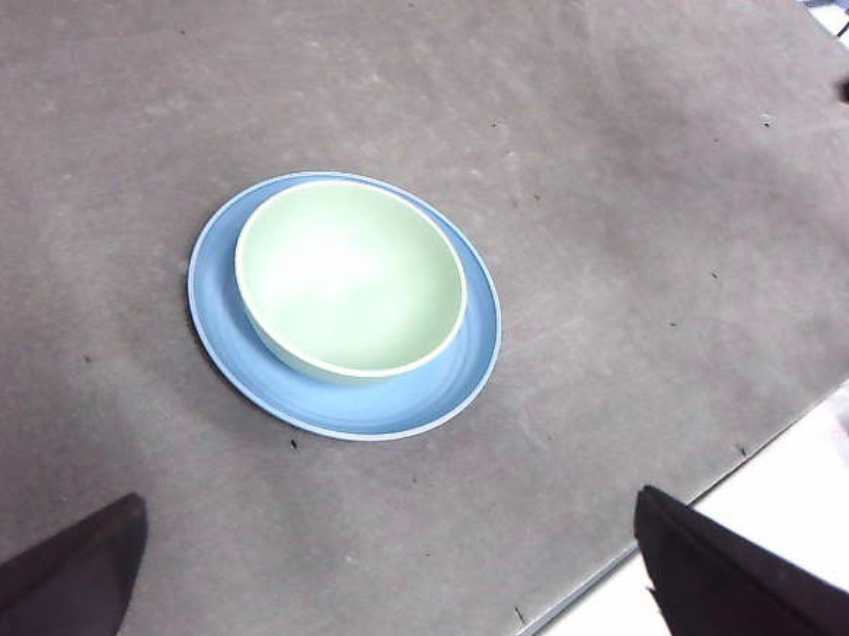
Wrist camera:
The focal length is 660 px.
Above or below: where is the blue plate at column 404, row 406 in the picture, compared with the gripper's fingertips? In the picture, the blue plate at column 404, row 406 is above the gripper's fingertips.
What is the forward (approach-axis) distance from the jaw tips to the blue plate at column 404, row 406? Approx. 10.4 inches.
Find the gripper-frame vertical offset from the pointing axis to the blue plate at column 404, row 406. You'd move 4.1 inches down.
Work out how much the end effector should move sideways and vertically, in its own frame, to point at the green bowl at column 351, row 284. You'd move 1.2 inches to the left and 1.7 inches down.
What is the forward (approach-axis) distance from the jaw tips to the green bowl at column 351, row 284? Approx. 12.8 inches.
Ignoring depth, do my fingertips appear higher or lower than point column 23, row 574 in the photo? The fingertips are higher in the photo.
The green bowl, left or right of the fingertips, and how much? Should be 1.2 inches to the left.
